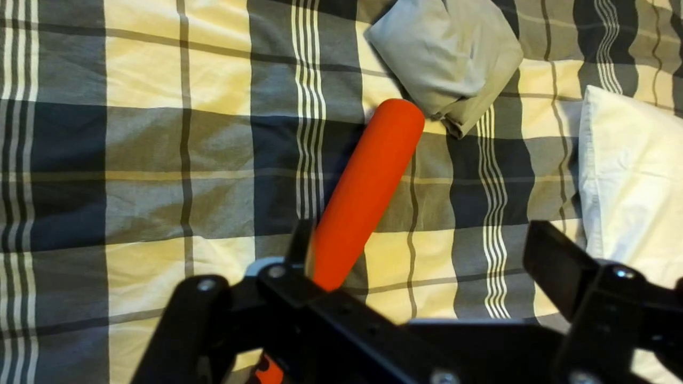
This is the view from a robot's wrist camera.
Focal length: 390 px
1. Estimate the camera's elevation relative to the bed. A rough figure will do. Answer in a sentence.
The camera is at 47 cm.
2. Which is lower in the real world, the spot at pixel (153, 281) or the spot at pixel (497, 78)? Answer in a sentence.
The spot at pixel (153, 281) is lower.
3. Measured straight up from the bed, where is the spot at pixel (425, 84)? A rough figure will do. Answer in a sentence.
Its height is 4 cm.
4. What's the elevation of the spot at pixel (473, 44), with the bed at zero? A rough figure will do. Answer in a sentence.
It's 6 cm up.
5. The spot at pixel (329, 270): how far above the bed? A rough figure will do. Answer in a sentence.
It's 4 cm up.
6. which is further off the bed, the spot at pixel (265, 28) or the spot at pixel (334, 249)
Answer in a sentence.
The spot at pixel (334, 249) is higher.
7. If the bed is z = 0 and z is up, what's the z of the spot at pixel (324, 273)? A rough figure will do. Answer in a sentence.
Its height is 4 cm.
